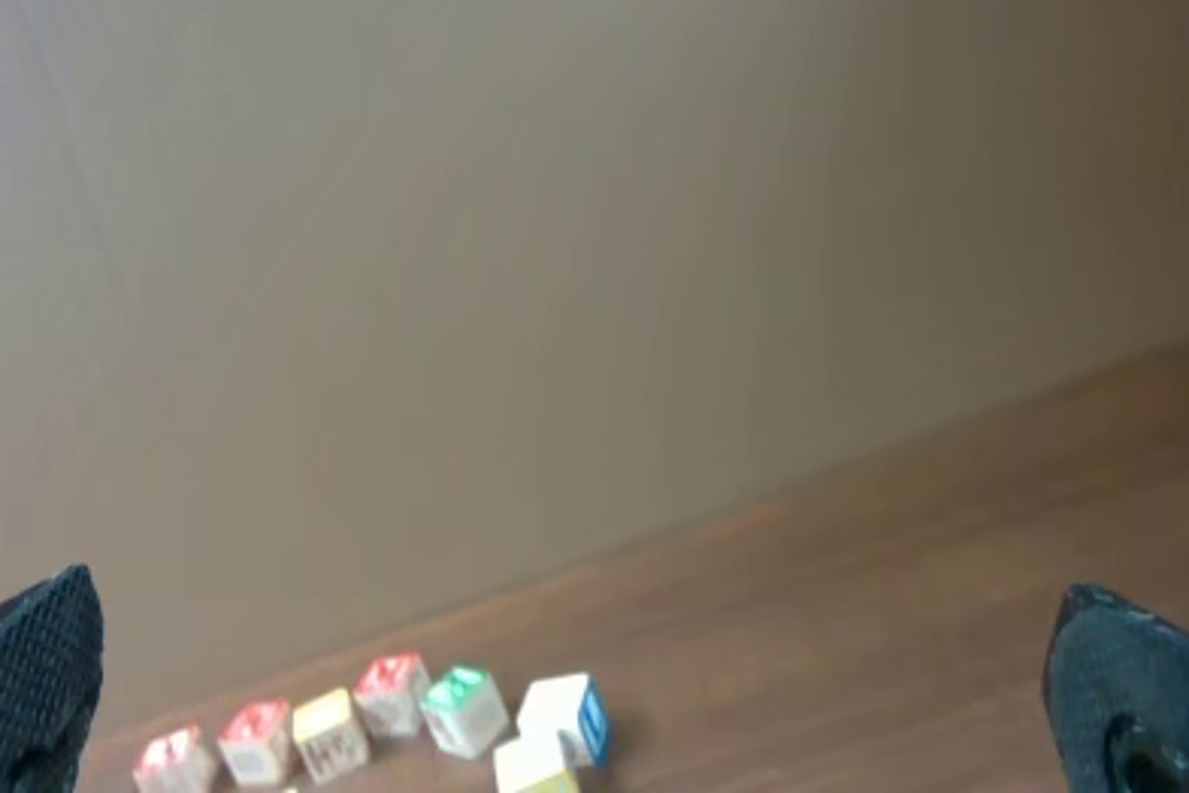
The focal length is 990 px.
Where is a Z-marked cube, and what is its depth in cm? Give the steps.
Location: (467, 712)
Edge pixels: (436, 742), (494, 684)
Apparent size = sqrt((494 - 436)**2 + (742 - 684)**2) = 82 px
Real size ~ 4.2 cm
Distance = focal length * real size / apparent size = 990 * 4.2 / 82 = 50.7 cm
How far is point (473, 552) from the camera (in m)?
0.650
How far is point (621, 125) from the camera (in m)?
0.603
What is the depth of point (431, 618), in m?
0.651
